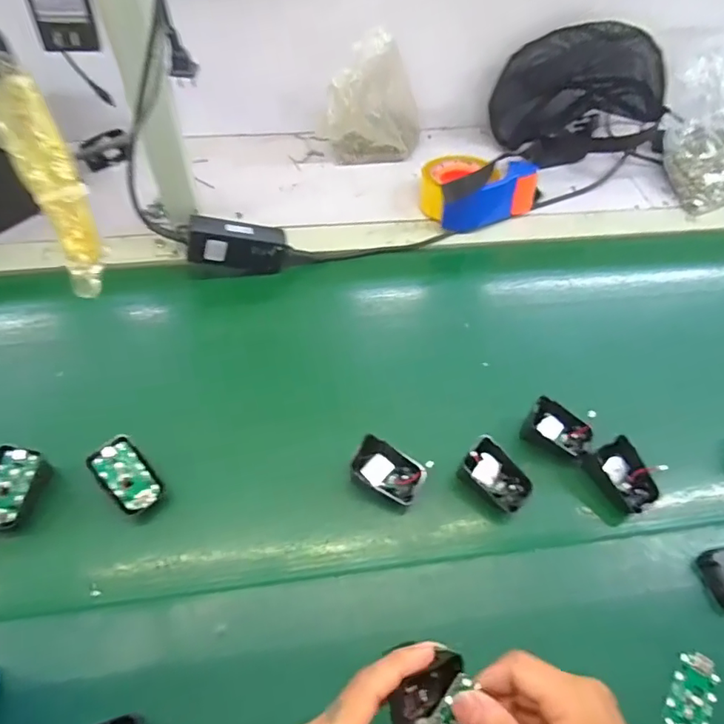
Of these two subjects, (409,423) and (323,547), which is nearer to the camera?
(323,547)

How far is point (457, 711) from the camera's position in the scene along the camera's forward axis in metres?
0.286

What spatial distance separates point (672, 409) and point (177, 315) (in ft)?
3.880

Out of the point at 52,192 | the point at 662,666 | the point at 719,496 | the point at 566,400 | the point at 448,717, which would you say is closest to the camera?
the point at 52,192

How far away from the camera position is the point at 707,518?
49.3 cm

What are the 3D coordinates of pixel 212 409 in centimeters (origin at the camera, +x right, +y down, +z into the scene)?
(-20.1, 6.3, 68.7)

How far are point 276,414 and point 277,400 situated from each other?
20mm

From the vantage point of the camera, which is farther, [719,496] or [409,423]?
[409,423]

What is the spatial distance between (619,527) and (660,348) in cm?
91.0

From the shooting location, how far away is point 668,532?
484 millimetres

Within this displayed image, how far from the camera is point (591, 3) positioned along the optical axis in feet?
4.215

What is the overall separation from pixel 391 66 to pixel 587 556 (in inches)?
25.98

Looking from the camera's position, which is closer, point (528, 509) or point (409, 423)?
point (528, 509)

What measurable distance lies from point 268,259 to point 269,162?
25.5cm

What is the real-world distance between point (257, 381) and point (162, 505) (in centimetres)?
21.6

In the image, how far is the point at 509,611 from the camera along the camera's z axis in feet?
1.452

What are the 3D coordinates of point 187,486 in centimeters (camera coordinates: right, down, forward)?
(-21.6, 15.5, 63.1)

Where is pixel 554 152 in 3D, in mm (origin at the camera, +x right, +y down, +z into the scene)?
(308, -336, 816)

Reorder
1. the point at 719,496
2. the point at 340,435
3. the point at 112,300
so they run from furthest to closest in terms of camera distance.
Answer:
the point at 340,435 > the point at 112,300 > the point at 719,496

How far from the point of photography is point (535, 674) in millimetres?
285

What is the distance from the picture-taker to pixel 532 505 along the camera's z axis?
0.482m

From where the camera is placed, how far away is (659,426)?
128.5cm

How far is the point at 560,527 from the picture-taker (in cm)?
47.9
